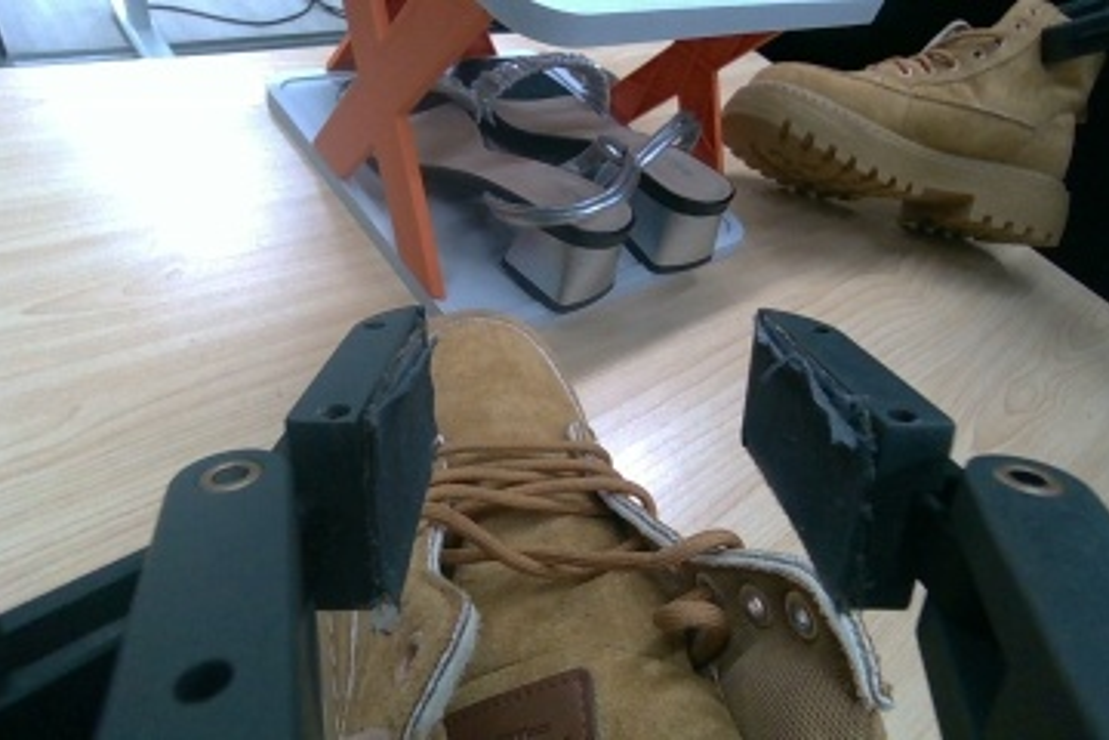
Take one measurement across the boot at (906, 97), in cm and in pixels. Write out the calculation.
Actual size ≈ 22.7 cm
Edge pixels: (772, 67), (1073, 136)
Size in the image = sqrt((1073 - 772)^2 + (136 - 67)^2) = 309 px
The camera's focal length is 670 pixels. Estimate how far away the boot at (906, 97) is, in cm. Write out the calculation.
Depth = focal length * actual size / size in the image = 670 * 22.7 / 309 = 49.2 cm
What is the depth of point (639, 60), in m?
0.633
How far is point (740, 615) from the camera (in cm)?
15.1
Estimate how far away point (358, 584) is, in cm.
8.3
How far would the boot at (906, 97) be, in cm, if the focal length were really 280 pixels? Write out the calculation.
Depth = focal length * actual size / size in the image = 280 * 22.7 / 309 = 20.6 cm
